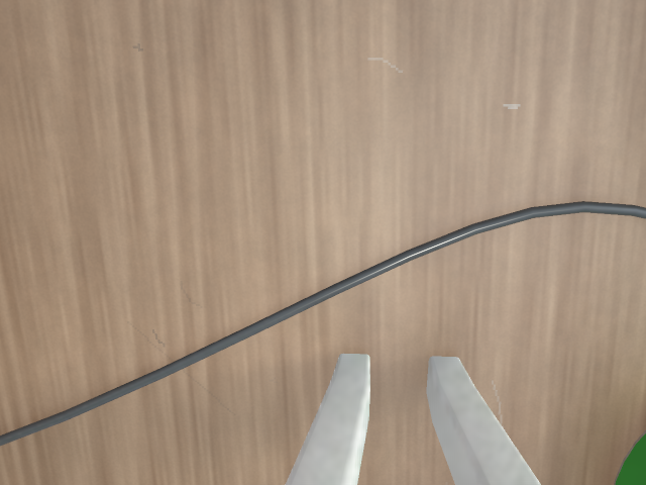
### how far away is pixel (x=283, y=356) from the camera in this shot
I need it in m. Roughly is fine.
0.17 m

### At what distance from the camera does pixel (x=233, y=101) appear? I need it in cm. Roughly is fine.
15 cm

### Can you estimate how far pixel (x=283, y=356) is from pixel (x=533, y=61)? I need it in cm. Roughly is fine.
11 cm

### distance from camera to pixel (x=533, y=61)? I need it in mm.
144 mm

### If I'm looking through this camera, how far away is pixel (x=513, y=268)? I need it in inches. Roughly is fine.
6 in

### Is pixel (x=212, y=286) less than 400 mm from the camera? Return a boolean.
true

